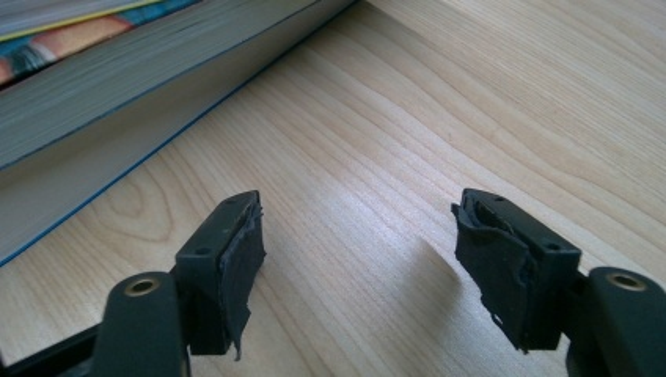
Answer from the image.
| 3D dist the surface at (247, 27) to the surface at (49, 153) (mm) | 64 |
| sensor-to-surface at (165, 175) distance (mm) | 118 |
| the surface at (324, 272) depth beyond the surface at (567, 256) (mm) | 42 |
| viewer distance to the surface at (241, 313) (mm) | 74 |
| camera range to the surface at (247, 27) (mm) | 104 |
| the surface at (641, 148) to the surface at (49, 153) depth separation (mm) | 55 |
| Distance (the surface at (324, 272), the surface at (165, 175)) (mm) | 65 |
